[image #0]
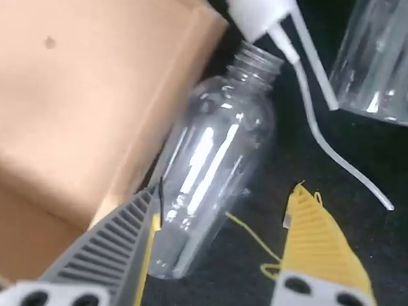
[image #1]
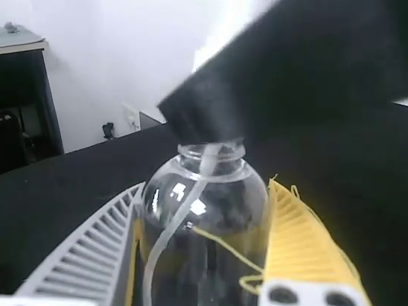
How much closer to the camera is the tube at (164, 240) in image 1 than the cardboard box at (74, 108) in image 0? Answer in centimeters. 11.3
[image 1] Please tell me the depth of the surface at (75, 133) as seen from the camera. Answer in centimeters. 162.5
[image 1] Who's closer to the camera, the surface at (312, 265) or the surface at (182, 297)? surface at (312, 265)
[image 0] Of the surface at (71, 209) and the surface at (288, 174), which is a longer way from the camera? surface at (71, 209)
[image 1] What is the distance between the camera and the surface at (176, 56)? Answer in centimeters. 107.7
